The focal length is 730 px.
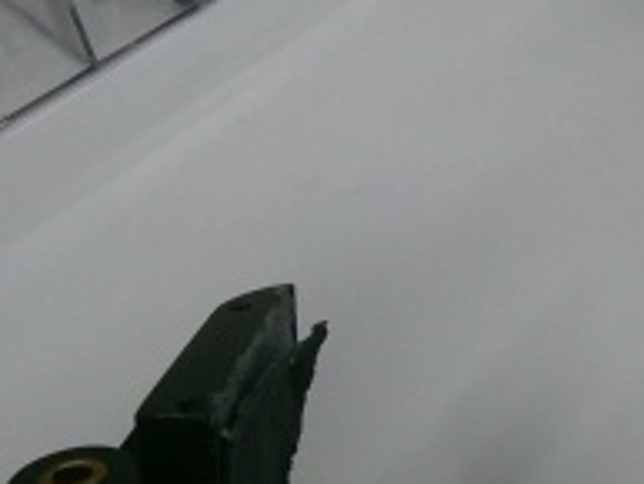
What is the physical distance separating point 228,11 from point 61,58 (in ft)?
0.188

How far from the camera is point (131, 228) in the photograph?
208mm

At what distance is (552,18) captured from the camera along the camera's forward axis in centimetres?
25.0

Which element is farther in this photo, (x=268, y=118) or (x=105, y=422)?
(x=268, y=118)

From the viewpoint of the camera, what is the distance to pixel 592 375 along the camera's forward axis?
0.566 feet

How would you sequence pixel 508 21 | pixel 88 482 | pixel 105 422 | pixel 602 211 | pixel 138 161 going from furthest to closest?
pixel 508 21, pixel 138 161, pixel 602 211, pixel 105 422, pixel 88 482

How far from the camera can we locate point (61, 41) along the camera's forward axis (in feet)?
0.753

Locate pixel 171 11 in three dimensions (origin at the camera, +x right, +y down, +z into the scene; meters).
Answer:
(-0.047, -0.075, 0.252)

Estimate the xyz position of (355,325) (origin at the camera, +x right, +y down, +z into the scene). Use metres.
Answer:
(0.009, 0.022, 0.186)

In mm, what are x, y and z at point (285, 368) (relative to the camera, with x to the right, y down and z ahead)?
(-4, 16, 91)

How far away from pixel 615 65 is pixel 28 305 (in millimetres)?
192

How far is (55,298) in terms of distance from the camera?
197 millimetres

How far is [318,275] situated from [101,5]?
0.108 metres

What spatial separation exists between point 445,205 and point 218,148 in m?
0.069

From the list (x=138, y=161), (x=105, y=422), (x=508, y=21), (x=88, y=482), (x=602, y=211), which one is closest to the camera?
(x=88, y=482)

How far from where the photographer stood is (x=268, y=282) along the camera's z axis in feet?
0.639

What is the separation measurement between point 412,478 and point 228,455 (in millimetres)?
101

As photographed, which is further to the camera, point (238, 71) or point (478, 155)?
point (238, 71)

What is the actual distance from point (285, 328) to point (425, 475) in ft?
0.269

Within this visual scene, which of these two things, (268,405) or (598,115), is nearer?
(268,405)

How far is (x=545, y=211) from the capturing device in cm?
20.3

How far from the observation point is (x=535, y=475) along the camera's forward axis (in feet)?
0.523

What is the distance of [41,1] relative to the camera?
218 mm
